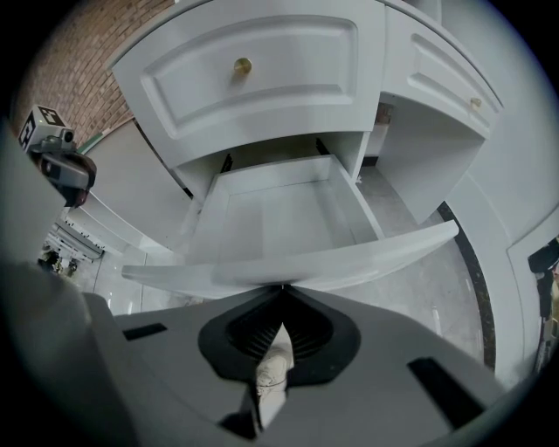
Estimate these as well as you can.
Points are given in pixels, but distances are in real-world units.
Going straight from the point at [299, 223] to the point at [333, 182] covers 15 cm.
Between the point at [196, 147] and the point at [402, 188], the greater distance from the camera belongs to the point at [402, 188].
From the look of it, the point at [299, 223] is 31 cm from the camera.
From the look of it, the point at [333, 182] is 33 cm from the camera.
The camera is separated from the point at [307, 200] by 34 cm.
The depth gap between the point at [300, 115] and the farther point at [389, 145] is 53 cm.
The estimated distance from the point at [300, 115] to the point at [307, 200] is 20 cm.
